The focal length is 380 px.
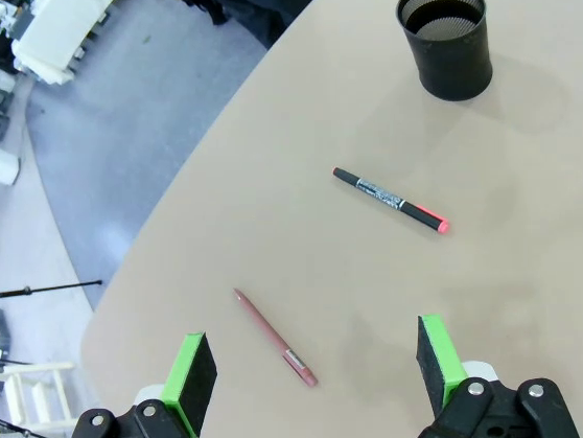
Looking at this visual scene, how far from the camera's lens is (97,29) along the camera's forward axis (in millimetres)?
3251

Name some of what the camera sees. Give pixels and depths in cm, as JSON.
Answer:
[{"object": "black pen", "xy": [390, 198], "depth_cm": 35.9}, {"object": "reddish-brown pen", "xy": [276, 339], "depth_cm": 38.5}]

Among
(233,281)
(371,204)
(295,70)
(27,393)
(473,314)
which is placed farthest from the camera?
(27,393)

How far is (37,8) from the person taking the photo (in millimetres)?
2707

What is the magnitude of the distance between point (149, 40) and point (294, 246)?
2799 mm

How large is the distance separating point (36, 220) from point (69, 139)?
0.76 m

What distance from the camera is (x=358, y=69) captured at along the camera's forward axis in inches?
16.73

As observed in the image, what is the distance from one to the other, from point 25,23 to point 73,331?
2953 millimetres

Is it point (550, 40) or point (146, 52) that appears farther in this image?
point (146, 52)

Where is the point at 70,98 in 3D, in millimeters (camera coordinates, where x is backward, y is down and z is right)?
(-3057, -1142, -2104)

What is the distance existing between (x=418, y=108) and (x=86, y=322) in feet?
7.61

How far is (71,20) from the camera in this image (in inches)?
114.91

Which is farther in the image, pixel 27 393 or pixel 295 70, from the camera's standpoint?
pixel 27 393

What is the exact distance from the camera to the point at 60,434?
6.313ft

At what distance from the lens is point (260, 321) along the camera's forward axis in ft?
1.31

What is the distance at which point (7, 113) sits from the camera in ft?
14.48

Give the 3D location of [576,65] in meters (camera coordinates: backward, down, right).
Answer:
(-0.296, -0.165, 0.299)

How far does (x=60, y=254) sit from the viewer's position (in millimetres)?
2409
